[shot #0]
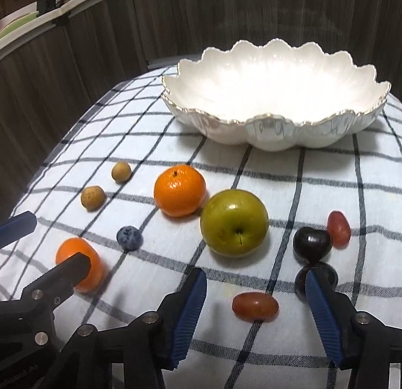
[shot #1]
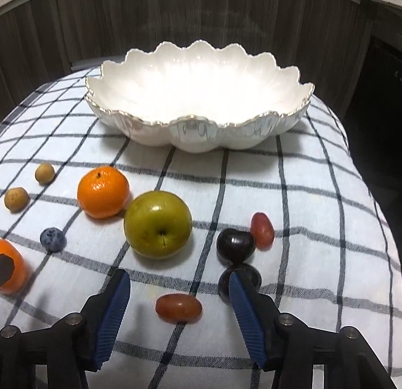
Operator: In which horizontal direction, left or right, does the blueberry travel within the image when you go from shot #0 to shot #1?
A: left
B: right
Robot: A
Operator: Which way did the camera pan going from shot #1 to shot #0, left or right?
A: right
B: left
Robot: B
